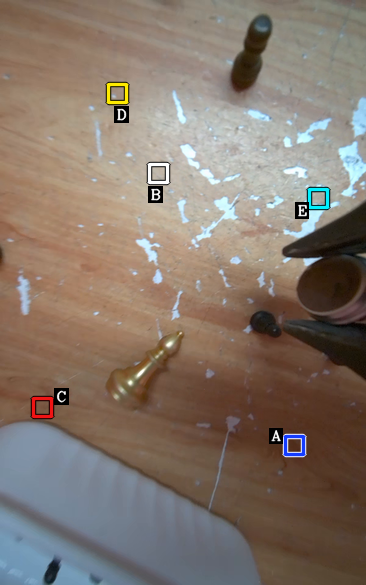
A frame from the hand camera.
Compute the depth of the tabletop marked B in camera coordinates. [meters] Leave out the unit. 0.133
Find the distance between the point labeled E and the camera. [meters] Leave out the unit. 0.132
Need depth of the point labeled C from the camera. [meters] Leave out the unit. 0.160
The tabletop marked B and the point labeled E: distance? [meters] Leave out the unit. 0.098
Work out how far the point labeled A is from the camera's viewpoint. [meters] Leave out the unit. 0.159
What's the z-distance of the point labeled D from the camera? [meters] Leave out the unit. 0.127
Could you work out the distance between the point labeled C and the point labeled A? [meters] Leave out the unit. 0.185
